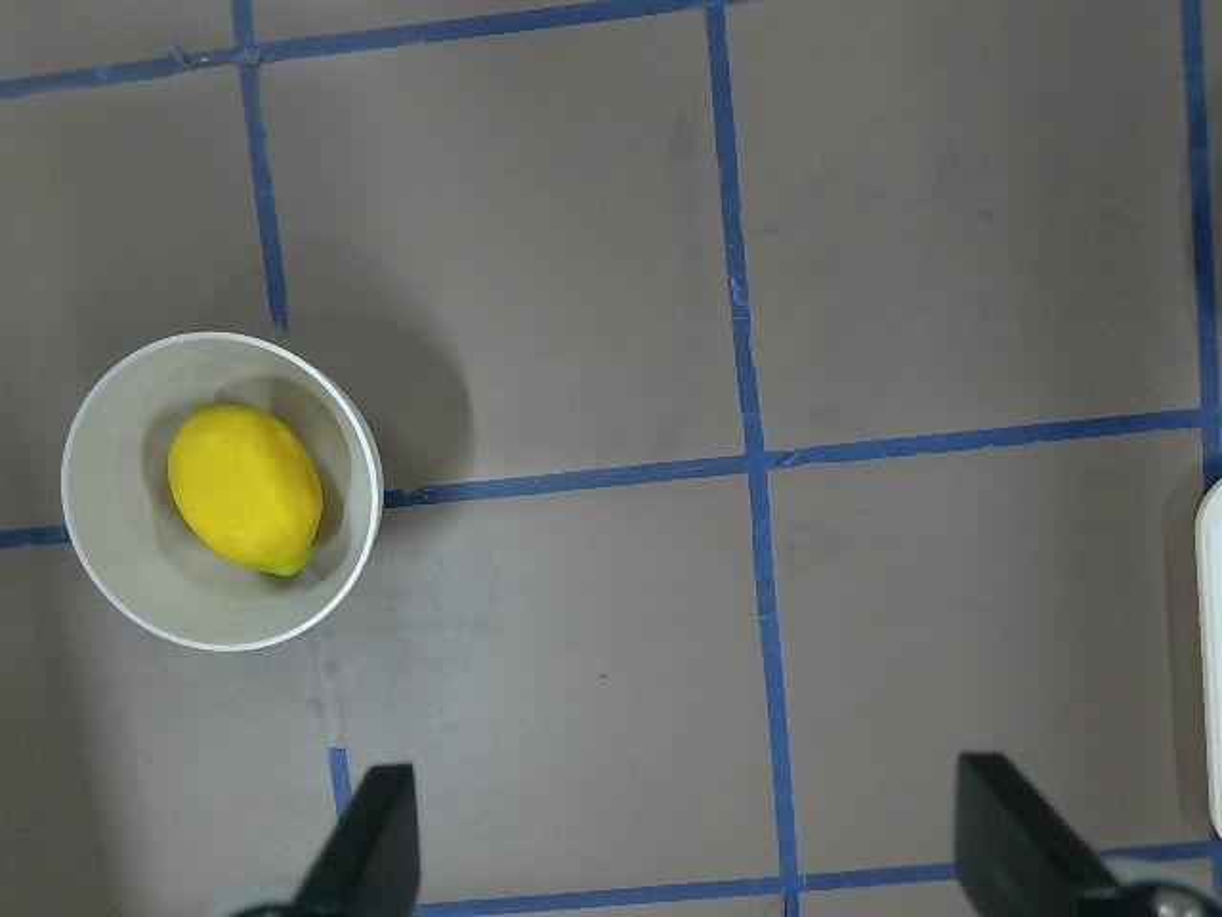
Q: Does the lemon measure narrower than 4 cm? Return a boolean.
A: false
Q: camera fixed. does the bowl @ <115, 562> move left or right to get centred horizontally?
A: right
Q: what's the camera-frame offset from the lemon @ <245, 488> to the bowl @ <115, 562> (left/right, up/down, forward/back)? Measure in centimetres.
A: 6.5 cm to the left, 3.6 cm down and 0.2 cm forward
